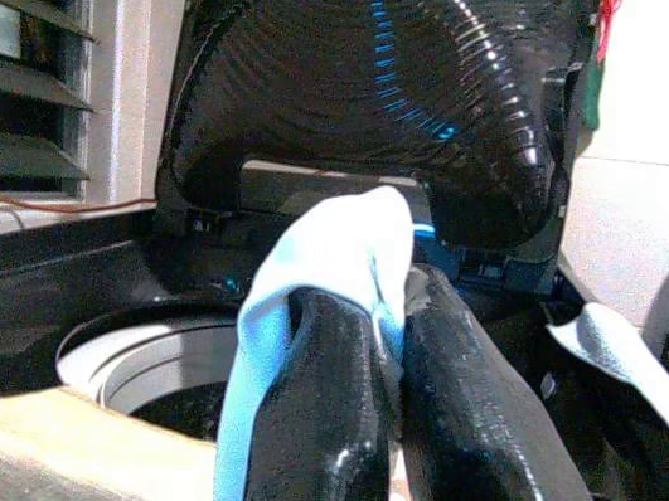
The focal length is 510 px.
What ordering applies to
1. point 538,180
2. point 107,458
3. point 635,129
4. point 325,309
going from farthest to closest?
point 635,129, point 538,180, point 107,458, point 325,309

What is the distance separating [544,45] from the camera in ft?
1.759

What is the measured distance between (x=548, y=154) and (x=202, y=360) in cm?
45.9

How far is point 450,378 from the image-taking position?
65 millimetres

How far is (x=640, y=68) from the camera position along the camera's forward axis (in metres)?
0.890

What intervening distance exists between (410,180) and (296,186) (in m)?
0.161

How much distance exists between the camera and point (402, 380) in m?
0.077

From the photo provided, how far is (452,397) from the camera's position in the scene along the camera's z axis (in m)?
0.062

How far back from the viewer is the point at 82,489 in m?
0.231

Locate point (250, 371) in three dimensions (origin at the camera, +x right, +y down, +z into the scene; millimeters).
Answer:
(-14, 20, 84)

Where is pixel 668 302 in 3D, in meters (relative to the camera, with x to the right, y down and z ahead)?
(0.610, 0.096, 0.928)

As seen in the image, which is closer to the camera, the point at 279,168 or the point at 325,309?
the point at 325,309

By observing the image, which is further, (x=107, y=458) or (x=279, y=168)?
(x=279, y=168)

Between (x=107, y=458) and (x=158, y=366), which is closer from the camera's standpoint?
(x=107, y=458)

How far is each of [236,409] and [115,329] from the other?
53.2 centimetres

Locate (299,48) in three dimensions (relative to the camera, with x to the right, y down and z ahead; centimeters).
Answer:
(-4.0, -23.0, 58.1)

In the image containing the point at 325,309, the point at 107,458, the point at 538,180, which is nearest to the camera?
the point at 325,309

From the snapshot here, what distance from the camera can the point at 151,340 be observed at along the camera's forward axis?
0.583 metres

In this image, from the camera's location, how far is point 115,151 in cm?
115.4

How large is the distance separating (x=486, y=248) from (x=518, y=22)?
0.242m

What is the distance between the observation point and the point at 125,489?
0.235 metres

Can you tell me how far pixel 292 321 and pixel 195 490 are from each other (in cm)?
20.4

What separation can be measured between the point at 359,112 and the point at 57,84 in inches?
35.07
